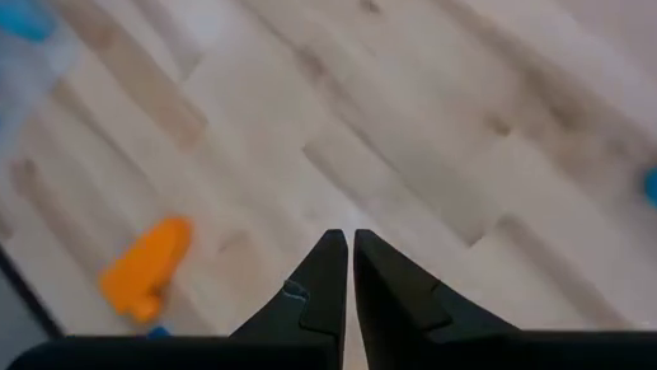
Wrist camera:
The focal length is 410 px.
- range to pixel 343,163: 35.3 cm
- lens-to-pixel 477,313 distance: 6.4 cm
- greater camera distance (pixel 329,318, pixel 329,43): pixel 329,43
